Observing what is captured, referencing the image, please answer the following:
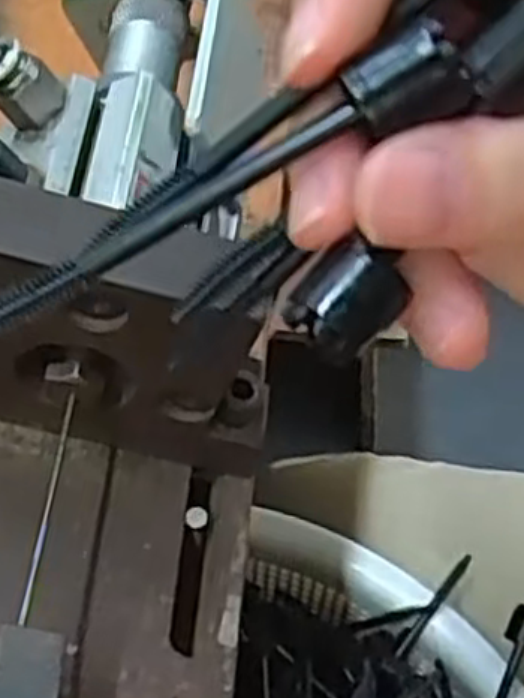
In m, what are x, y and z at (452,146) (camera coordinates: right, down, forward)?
(0.027, -0.029, 0.149)

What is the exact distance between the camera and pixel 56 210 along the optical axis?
215mm

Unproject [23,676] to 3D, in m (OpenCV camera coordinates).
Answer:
(-0.047, 0.065, 0.202)

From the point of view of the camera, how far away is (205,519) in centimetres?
26.4

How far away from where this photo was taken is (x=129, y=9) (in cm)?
30.4

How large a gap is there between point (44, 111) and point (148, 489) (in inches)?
3.90

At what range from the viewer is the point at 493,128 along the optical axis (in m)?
0.152

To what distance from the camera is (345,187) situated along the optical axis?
0.504 feet

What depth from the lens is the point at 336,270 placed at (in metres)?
0.158

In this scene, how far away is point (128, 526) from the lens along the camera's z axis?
259 millimetres

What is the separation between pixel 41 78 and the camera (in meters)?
0.245

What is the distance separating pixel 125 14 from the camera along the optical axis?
0.303 m

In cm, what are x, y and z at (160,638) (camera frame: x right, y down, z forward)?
(-2.4, 6.9, 24.6)
